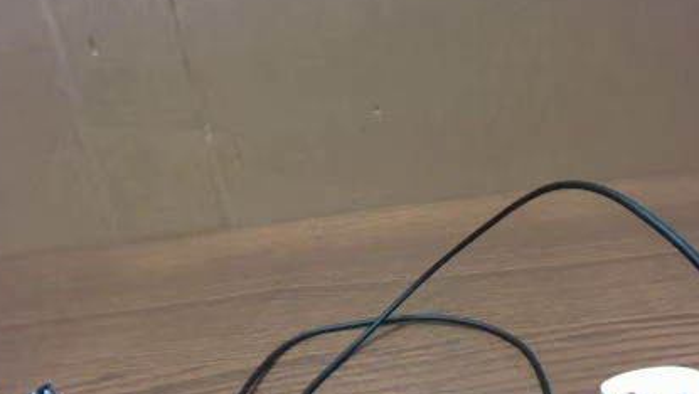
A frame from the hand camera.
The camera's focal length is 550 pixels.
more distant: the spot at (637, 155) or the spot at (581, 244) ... the spot at (637, 155)
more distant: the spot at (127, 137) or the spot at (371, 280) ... the spot at (127, 137)
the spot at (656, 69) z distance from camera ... 0.58 m
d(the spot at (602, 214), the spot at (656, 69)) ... 0.17 m
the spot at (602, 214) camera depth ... 0.54 m
